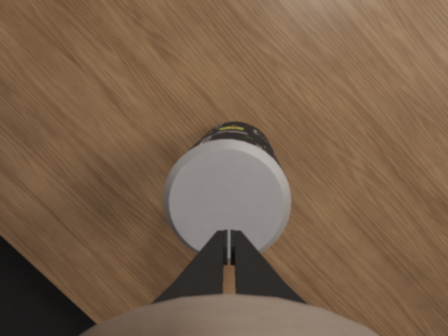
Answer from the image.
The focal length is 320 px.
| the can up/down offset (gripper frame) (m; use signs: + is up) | 0.012 |
